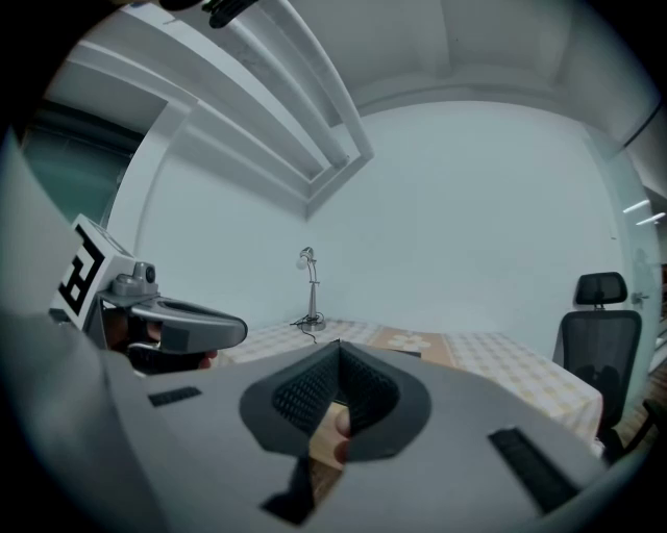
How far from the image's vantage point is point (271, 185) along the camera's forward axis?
34.61 inches

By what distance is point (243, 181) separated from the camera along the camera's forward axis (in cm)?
71.3

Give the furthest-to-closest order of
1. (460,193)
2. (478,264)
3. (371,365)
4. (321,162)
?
(321,162) → (460,193) → (478,264) → (371,365)

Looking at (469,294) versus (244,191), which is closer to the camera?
(469,294)

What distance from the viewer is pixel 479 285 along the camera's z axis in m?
0.618

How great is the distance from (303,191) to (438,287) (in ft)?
3.712

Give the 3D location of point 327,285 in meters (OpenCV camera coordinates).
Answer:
(-0.068, 0.138, 1.008)

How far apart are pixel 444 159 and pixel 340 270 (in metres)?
0.961

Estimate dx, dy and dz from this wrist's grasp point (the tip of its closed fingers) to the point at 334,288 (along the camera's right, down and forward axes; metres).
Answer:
(-0.020, 0.102, 0.880)

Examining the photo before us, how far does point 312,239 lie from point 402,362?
109.0 cm

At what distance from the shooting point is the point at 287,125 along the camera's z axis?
852 millimetres

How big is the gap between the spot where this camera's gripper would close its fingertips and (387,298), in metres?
0.785

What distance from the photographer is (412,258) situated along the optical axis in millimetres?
793

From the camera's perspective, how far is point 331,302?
0.982 metres

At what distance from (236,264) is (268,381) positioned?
2.613ft

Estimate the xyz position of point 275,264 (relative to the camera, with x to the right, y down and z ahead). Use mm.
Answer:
(-379, 2, 908)

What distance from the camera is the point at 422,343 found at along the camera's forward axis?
0.578 m

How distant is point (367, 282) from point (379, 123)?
48.97 inches

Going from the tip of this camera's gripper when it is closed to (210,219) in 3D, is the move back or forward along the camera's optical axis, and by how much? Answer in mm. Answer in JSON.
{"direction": "forward", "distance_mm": 470}

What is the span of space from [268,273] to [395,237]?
75.3cm

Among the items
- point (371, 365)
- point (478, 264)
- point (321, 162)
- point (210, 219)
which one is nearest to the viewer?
point (371, 365)

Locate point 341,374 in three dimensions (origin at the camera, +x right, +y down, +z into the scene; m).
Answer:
(0.002, 0.074, 0.093)

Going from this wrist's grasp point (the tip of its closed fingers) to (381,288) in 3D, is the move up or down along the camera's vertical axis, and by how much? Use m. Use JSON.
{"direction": "down", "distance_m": 0.083}

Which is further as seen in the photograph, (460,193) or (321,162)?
(321,162)

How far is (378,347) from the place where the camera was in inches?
22.23

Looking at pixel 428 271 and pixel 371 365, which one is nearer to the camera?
pixel 371 365

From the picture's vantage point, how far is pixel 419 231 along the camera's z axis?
2.589 ft
